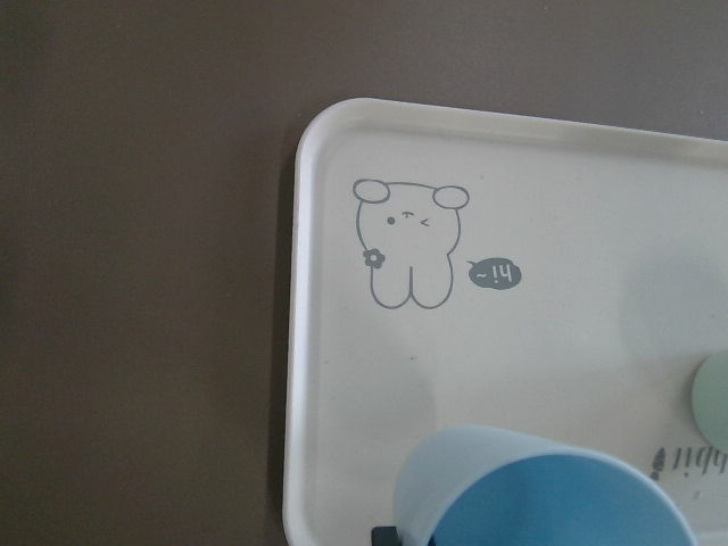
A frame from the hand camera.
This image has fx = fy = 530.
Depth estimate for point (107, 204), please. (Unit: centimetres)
23.5 centimetres
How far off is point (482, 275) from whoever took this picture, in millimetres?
267 millimetres
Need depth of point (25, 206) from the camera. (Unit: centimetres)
22.8 centimetres
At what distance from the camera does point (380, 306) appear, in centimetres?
25.4 centimetres
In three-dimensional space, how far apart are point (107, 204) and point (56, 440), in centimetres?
10.3 centimetres
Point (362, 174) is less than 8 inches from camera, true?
no
